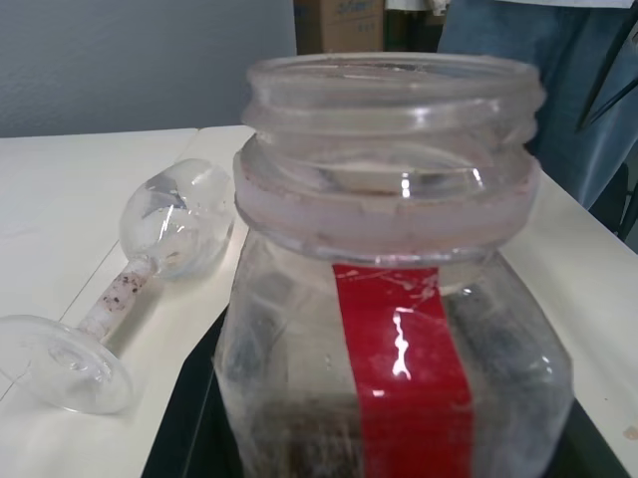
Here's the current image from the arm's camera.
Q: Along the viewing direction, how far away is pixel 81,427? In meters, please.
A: 0.198
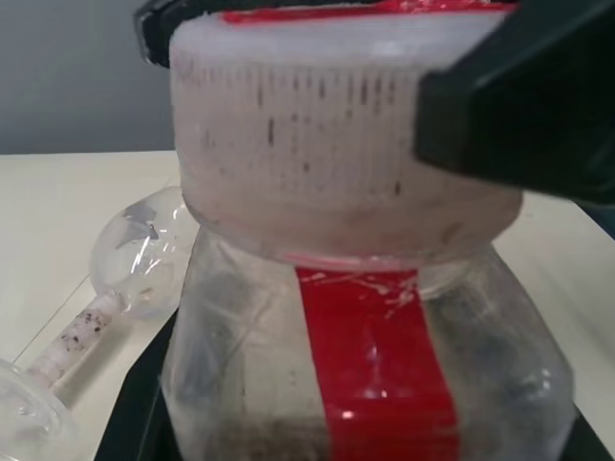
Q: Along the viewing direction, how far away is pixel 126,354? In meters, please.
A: 0.265
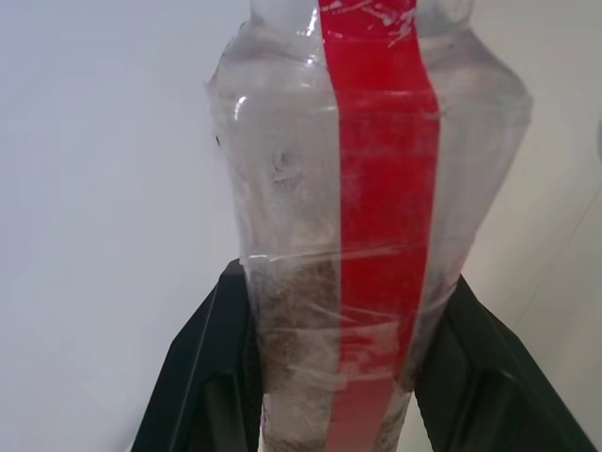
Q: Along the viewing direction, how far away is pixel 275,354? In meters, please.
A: 0.069
